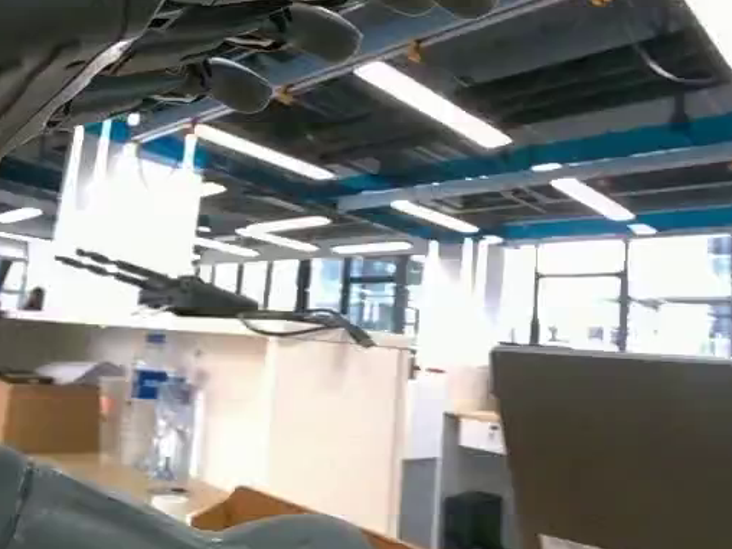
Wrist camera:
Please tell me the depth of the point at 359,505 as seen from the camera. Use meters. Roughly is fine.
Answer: ~0.65 m.
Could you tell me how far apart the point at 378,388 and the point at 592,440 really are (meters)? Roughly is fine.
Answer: ~0.43 m.
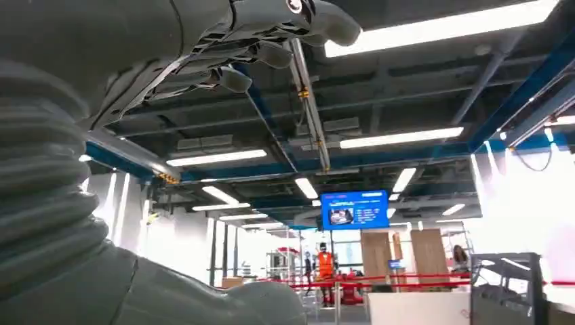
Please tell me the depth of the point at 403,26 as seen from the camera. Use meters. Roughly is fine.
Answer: ~1.89 m.
